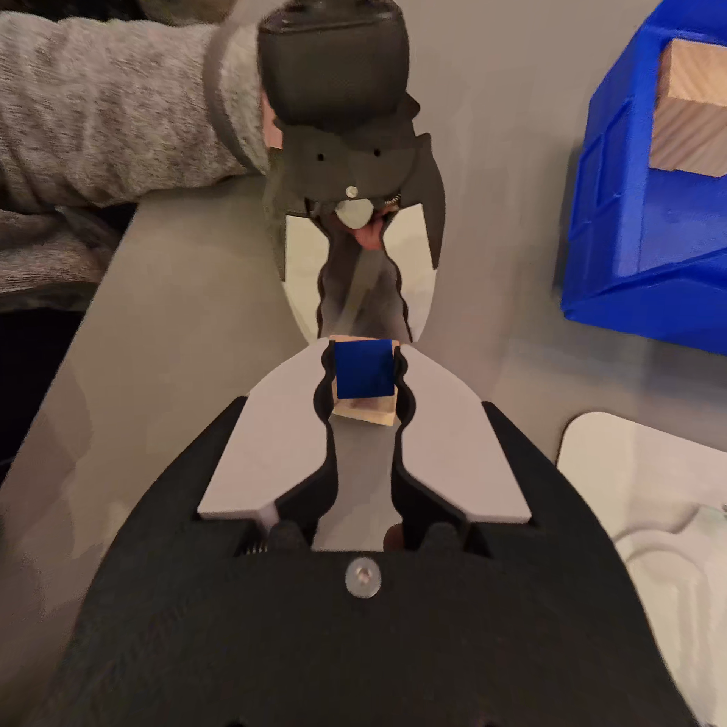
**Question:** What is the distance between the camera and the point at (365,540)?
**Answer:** Around 22.8cm.

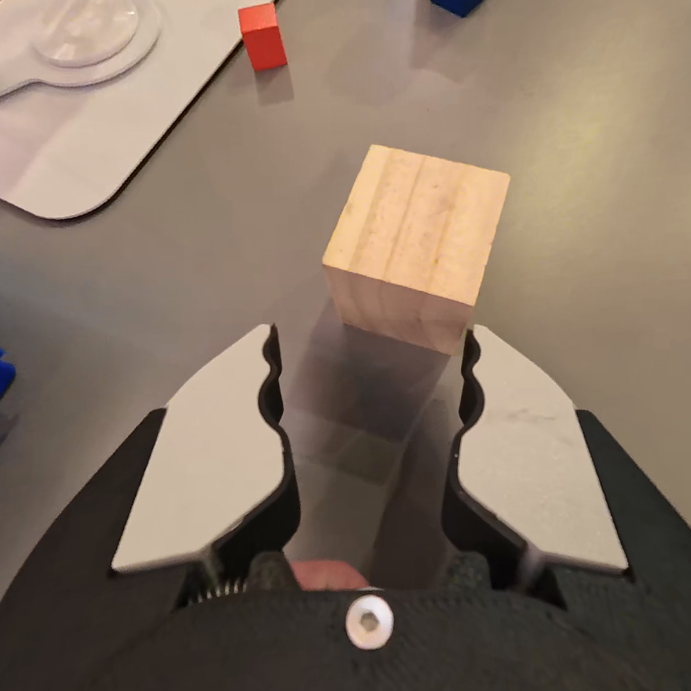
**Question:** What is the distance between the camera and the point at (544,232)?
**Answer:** Around 17.3cm.

